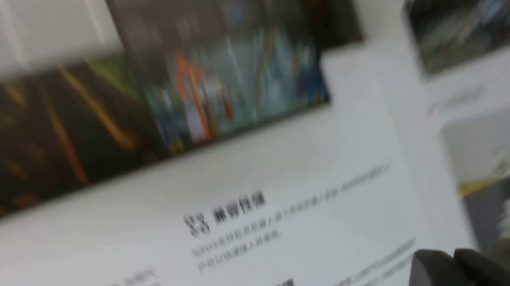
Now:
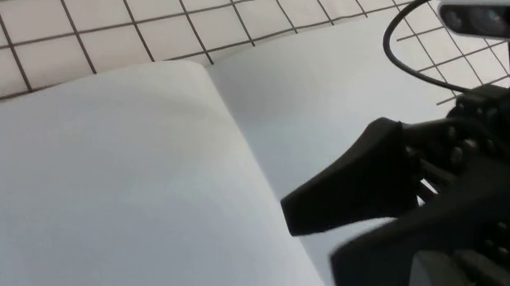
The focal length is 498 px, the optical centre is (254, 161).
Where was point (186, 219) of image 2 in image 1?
[216, 155]
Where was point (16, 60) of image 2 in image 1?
out of view
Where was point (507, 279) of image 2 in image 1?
on the gripper
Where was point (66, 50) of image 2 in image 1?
out of view
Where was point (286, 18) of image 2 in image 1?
out of view
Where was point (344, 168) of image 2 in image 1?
moved
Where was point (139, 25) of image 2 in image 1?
out of view
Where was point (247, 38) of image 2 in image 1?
out of view
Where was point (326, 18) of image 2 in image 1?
out of view
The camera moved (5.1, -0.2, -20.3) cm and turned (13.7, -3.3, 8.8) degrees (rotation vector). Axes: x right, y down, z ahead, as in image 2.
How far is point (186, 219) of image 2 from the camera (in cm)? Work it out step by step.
Match in image 1: (216, 155)
Lens distortion: small
Corrected for the turn = (216, 155) rotated by (-13.7, 3.3, -8.8) degrees = (253, 279)
Parallax in x = 253 − 186 = 67 px
Pixels from centre = 253 − 254 = -1 px
Depth = (focal length × move right − pixels from centre × move ahead) ÷ parallax = (498 × 5.1 − (-1) × (-20.3)) ÷ 67 = (2539.8 − 20.3) ÷ 67 = 2519.5 ÷ 67 = 37.6 cm
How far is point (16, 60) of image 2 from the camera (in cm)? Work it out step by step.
Match in image 1: out of view, so can't triangulate
Depth by eye ≈ 39.7 cm
